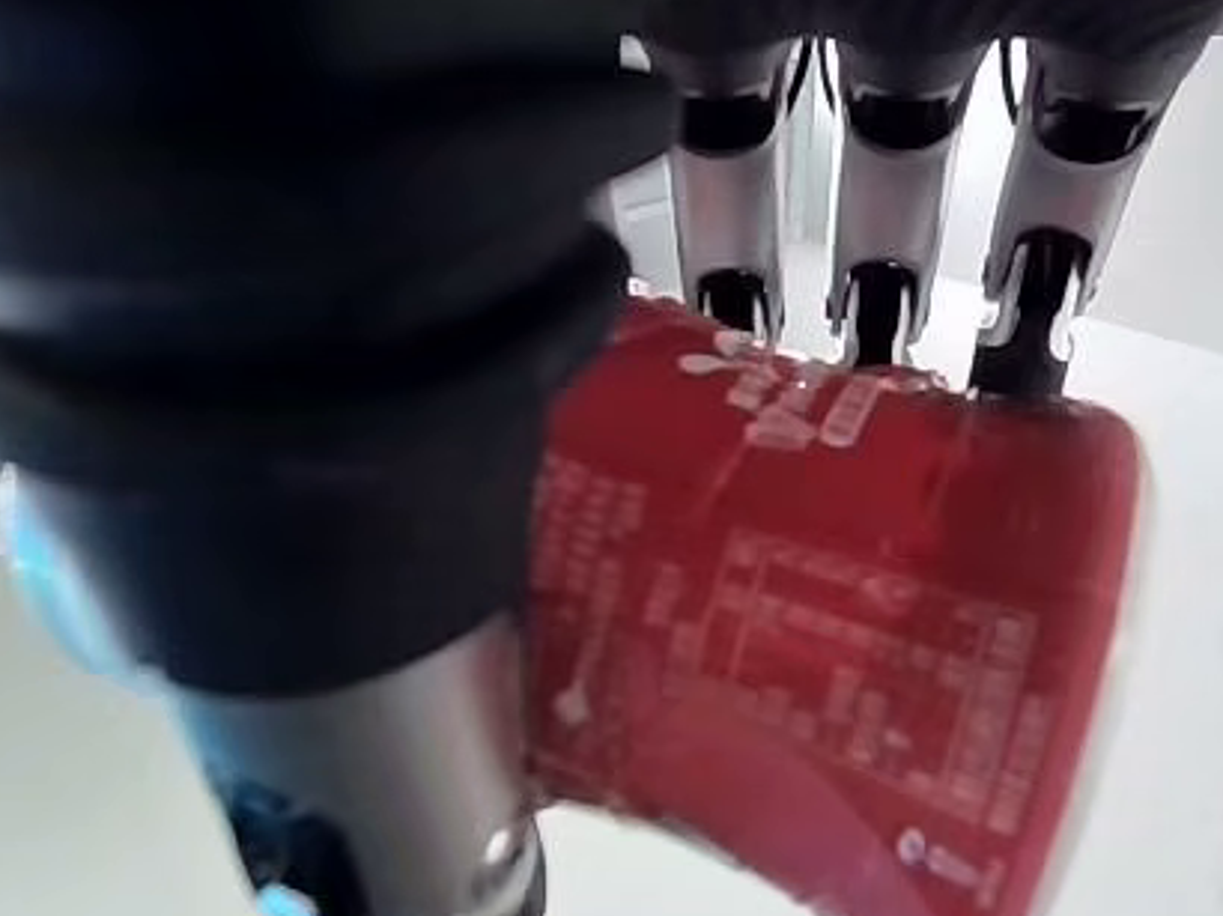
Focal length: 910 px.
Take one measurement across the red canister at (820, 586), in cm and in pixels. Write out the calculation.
Physical span ~ 5.7 cm
Edge pixels: (751, 870), (874, 369)
Apparent span = sqrt((874 - 751)**2 + (870 - 369)**2) = 516 px
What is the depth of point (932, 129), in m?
0.131
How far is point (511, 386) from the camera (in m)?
0.062
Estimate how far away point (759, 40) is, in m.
0.100
